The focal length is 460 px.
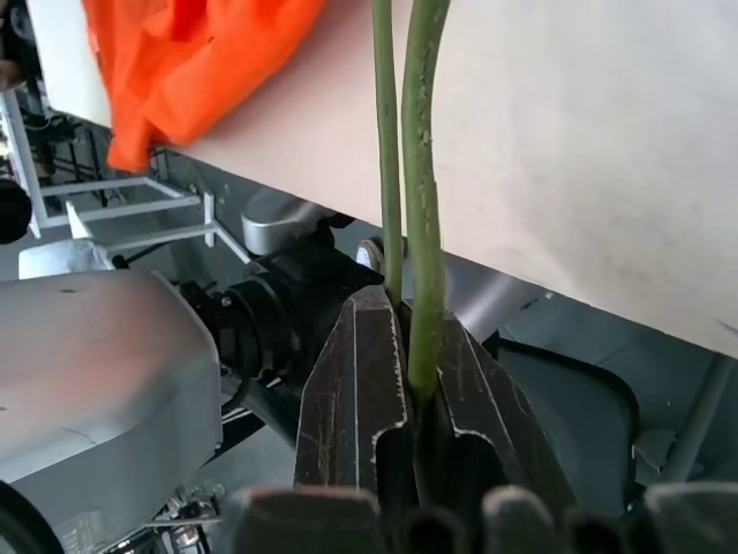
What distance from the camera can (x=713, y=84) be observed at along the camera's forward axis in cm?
9.3

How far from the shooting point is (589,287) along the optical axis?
4.95 inches

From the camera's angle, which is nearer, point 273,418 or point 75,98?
point 273,418

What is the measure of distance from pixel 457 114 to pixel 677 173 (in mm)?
64

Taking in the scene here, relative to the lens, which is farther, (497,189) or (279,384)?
(279,384)

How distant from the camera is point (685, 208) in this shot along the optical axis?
0.337 ft

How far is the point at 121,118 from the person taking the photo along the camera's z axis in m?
0.33

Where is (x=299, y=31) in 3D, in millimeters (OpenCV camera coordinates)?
(-22, -89, 167)

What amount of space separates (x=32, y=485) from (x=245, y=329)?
0.16m

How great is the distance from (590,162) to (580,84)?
0.02 m

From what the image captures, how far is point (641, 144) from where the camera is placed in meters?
0.11

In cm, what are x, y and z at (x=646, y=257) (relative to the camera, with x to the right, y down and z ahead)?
(7.2, -0.3, 11.2)

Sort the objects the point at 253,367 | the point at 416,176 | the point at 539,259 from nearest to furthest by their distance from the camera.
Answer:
the point at 416,176 < the point at 539,259 < the point at 253,367

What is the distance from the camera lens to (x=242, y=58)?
183mm

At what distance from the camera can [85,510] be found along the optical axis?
0.814 ft

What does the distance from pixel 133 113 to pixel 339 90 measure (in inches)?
7.96

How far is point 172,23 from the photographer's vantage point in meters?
0.24

